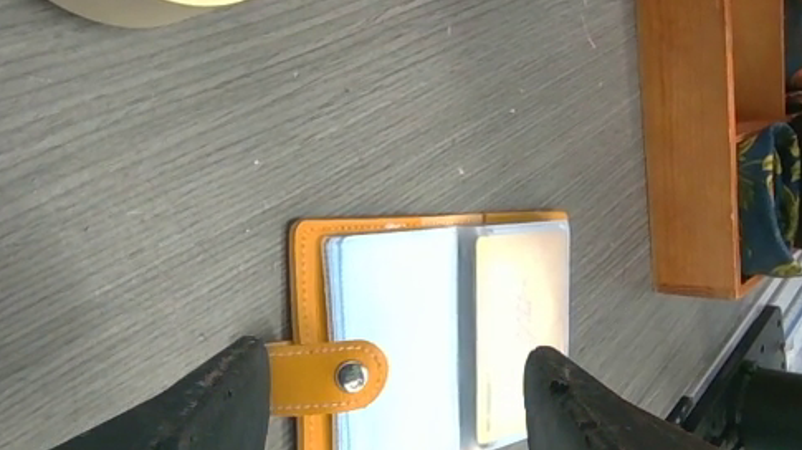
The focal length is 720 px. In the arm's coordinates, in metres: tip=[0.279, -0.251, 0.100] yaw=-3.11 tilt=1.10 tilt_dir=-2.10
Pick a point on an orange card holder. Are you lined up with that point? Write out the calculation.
Orange card holder: pixel (310, 232)
Going straight down, the gripper lands at: (187, 323)
Error right in the image ≈ 0.040 m
Error up in the image ≈ 0.027 m
Image right, in the arm's axes = (cos(yaw), sin(yaw)) = (cos(-3.11), sin(-3.11)) = (-1.000, -0.032)
Image up, in the arm's axes = (-sin(yaw), cos(yaw)) = (0.032, -1.000)
Move = error right × image right + error up × image up = 0.040 × (-1.000, -0.032) + 0.027 × (0.032, -1.000) = (-0.039, -0.028) m
Target = tip + move = (0.279, -0.251) + (-0.039, -0.028) = (0.240, -0.279) m
Length of the move = √((-0.039)² + (-0.028)²) = 0.048 m
Lined up (within 0.02 m)? 0.048 ≥ 0.02, so no
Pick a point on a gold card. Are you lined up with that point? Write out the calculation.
Gold card: pixel (520, 252)
Going straight down, the gripper lands at: (187, 323)
Error right in the image ≈ 0.142 m
Error up in the image ≈ 0.021 m
Image right, in the arm's axes = (cos(yaw), sin(yaw)) = (cos(-3.11), sin(-3.11)) = (-1.000, -0.032)
Image up, in the arm's axes = (-sin(yaw), cos(yaw)) = (0.032, -1.000)
Move = error right × image right + error up × image up = 0.142 × (-1.000, -0.032) + 0.021 × (0.032, -1.000) = (-0.141, -0.026) m
Target = tip + move = (0.279, -0.251) + (-0.141, -0.026) = (0.138, -0.277) m
Length of the move = √((-0.141)² + (-0.026)²) = 0.143 m
Lined up (within 0.02 m)? 0.143 ≥ 0.02, so no
